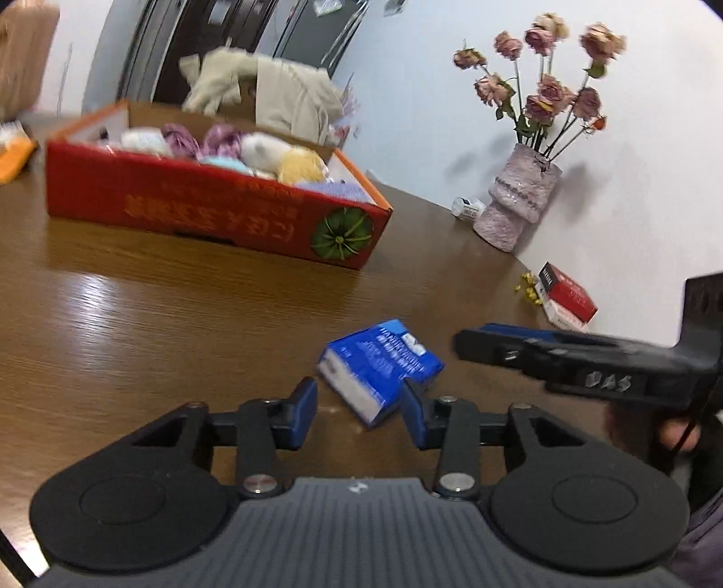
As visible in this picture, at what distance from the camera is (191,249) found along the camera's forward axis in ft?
0.835

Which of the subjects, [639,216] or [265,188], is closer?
[265,188]

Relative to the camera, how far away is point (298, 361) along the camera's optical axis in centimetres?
21.5

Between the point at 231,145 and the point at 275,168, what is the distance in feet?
0.221

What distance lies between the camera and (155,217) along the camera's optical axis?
9.40 inches

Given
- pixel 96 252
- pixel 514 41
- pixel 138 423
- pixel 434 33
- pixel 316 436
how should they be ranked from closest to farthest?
pixel 138 423 < pixel 316 436 < pixel 96 252 < pixel 514 41 < pixel 434 33

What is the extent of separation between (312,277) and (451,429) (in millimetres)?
231

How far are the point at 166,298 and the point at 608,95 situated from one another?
2.979ft

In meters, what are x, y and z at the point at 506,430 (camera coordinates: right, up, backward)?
(0.044, -0.039, -0.090)

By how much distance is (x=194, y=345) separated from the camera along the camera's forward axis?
185mm

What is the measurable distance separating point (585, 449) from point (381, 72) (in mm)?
2079

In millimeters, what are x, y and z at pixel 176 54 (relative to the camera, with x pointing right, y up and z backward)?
(-2390, 3217, -3007)

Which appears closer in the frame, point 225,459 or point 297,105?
point 225,459

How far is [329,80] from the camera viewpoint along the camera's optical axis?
0.965 metres

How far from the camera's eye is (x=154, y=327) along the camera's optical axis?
0.590ft

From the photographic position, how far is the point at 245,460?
67mm

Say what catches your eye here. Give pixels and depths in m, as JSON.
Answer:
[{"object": "brown table", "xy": [158, 325], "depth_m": 0.182}, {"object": "red cardboard box", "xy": [216, 212], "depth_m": 0.256}, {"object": "blue pack", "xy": [379, 361], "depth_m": 0.208}]

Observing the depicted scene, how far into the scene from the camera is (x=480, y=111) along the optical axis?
3.008 ft
